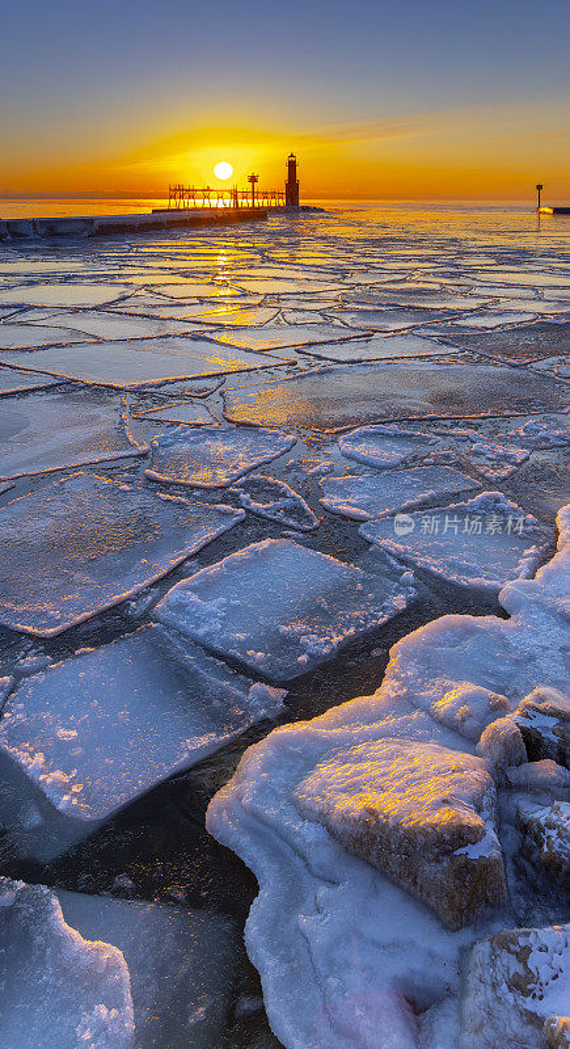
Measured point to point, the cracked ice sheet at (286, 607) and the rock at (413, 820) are 1.74m apart.
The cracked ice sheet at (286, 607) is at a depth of 3.95m.
